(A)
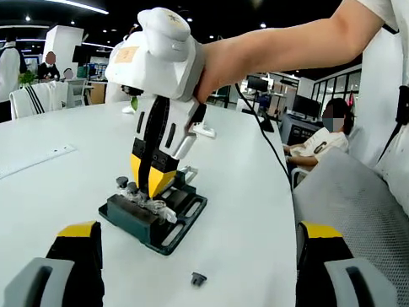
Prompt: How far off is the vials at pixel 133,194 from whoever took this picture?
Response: 230 mm

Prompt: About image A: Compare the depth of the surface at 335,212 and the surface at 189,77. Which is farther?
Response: The surface at 335,212

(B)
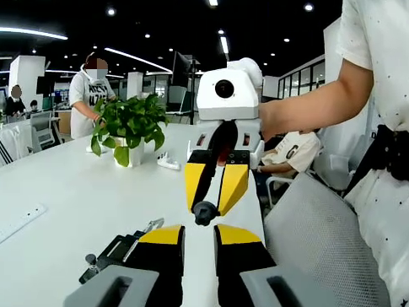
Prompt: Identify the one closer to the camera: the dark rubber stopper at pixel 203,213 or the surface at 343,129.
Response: The dark rubber stopper at pixel 203,213

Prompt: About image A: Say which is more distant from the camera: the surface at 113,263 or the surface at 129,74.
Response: The surface at 113,263

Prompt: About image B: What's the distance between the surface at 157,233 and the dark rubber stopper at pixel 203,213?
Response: 47 mm

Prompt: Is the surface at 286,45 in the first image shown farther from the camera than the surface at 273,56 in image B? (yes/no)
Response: No

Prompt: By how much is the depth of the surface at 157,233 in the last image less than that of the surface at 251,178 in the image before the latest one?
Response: 376 mm

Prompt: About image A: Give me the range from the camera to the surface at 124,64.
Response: 121 mm

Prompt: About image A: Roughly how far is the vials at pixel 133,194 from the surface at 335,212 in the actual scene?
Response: 350 mm

